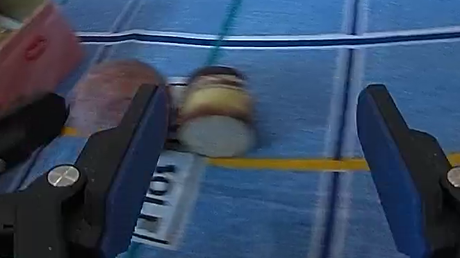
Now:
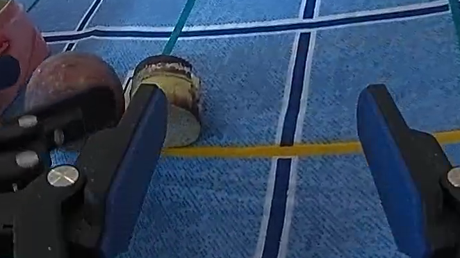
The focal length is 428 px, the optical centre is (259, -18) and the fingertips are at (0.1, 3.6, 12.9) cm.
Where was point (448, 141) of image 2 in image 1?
out of view
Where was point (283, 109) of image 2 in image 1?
[331, 124]
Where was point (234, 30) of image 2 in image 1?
[279, 42]
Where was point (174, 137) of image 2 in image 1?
[226, 148]
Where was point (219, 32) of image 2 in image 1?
[264, 44]
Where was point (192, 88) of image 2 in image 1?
[248, 100]
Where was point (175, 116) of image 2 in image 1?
[226, 127]
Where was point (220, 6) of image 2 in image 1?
[263, 17]
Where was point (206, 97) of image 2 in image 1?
[254, 109]
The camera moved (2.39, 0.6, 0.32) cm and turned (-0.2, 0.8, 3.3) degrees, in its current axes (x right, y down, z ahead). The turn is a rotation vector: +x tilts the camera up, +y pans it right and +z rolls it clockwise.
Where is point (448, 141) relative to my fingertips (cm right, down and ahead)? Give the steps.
Match in image 1: out of view, so can't triangulate
Estimated depth ≈ 14.5 cm
Right of the camera ≈ 7.3 cm
Down from the camera ≈ 6.1 cm
Offset = (right, down, depth) - fingertips = (7.3, 6.1, 14.5) - (0.1, 3.6, 12.9) = (7.2, 2.5, 1.6) cm
Between the fingers? no
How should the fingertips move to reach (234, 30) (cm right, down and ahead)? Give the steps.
Match in image 1: (279, 42)
Lens distortion: small
With the camera's turn undone = (279, 42) rotated by (0.2, -0.8, -3.3) degrees = (276, 39)
Shift in x = 276 - 234 = 42 px
Pixels from centre = 276 - 259 = 17 px
Depth = (focal length × move right - pixels from centre × move ahead) / shift = (428 × 2.39 - 17 × 0.32) / 42 = (1022.92 - 5.44) / 42 = 1017.48 / 42 = 24.2 cm
Right of the camera = (x - centre x) × depth / focal length = (234 - 259) × 24.2 / 428 = -1.4 cm
Down from the camera = (y - centre y) × depth / focal length = (30 - (-18)) × 24.2 / 428 = 2.7 cm
Offset = (right, down, depth) - fingertips = (-1.4, 2.7, 24.2) - (0.1, 3.6, 12.9) = (-1.5, -0.9, 11.3) cm
Between the fingers? no
